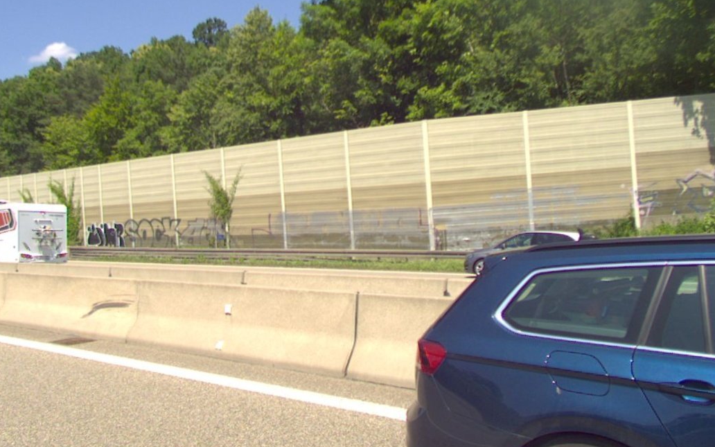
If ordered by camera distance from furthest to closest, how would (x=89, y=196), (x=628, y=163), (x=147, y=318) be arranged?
(x=89, y=196)
(x=628, y=163)
(x=147, y=318)

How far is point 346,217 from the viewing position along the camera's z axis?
105 feet

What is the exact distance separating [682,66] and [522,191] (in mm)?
9551

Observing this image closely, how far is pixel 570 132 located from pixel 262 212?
14.9m

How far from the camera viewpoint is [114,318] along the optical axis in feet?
29.8

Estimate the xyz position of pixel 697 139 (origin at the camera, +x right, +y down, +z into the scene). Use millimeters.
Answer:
(13177, -3194, 28923)

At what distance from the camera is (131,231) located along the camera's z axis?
133ft

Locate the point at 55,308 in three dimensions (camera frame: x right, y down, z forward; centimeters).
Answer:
(-453, 123, 992)

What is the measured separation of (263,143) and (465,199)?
13.4m

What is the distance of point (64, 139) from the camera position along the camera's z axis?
6287cm

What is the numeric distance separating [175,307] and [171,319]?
0.16 metres

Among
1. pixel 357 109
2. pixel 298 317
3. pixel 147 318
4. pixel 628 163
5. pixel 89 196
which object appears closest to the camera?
pixel 298 317

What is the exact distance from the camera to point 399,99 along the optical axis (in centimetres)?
3399

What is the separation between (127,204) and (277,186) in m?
12.0

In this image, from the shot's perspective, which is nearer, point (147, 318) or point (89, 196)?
point (147, 318)

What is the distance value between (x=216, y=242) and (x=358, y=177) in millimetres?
8215

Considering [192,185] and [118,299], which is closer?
[118,299]

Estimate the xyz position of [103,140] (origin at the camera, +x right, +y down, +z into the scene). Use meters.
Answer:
(-21.86, -6.93, 57.29)

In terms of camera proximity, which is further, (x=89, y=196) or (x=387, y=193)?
(x=89, y=196)

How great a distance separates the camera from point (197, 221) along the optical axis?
37.3 m

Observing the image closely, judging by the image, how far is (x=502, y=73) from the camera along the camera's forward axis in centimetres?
3035

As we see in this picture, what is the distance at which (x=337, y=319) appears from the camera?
7005 mm

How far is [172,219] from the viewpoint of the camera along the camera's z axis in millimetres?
38445
